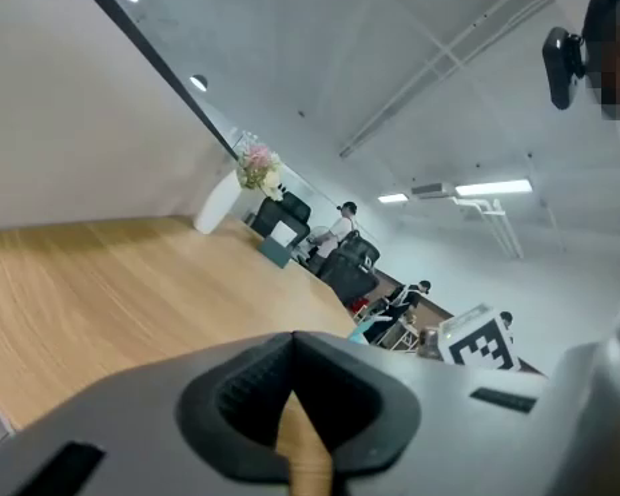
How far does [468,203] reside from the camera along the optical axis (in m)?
2.545

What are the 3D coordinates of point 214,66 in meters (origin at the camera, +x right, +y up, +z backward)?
(-2.411, 4.782, -3.739)

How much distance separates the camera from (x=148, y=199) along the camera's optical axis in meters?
0.319

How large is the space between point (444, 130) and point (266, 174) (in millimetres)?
3331

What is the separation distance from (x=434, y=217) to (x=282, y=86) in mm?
4718

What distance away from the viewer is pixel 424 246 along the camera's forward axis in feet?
14.930

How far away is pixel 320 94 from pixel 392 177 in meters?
2.572

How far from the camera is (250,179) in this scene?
0.507m

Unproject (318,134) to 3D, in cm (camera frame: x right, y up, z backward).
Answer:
(28.7, 312.5, -507.3)

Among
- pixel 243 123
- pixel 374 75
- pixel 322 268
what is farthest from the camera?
pixel 243 123

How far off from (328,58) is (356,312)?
5.232m

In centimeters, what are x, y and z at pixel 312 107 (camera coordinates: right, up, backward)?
(10.8, 333.5, -417.1)

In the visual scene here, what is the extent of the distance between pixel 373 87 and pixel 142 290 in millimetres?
3863

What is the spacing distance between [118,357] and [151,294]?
0.350 feet

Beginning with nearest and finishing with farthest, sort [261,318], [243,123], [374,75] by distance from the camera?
[261,318]
[374,75]
[243,123]

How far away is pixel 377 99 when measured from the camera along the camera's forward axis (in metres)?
2.879

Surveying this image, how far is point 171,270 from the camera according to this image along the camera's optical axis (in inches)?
11.29

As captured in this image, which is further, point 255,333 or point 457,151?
point 457,151

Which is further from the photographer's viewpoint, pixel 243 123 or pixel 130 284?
pixel 243 123

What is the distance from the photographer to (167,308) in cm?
21.8

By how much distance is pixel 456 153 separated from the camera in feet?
8.793

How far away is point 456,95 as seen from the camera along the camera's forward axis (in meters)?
1.845
